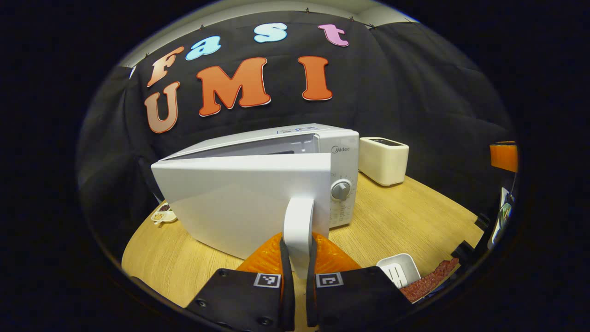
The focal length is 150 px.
I wonder if the door located at column 239, row 198 is further away from the camera than the spot at column 219, row 267. (yes/no) -> no
Kindly provide the distance between the microwave located at column 323, row 143 and the door located at column 239, row 198. (in inches) A rough figure will do. -> 7
I'd like to know which is nearer the camera: the spot at column 230, row 171 or the microwave located at column 323, row 143. -> spot at column 230, row 171
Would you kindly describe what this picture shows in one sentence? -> A fisheye view shows a gripper with orange fingers in front of a white microwave with its door partly open on a wooden table, with a cream-coloured appliance beside it and colourful letters reading "Fast UMI" on a black curtain behind.
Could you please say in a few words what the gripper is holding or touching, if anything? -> The microwave door handle
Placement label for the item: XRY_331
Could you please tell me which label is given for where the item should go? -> XRY_331
Work out which of the spot at column 412, row 208 and the spot at column 242, row 192 is closer to the camera. -> spot at column 242, row 192
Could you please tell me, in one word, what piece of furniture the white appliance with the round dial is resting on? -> Table
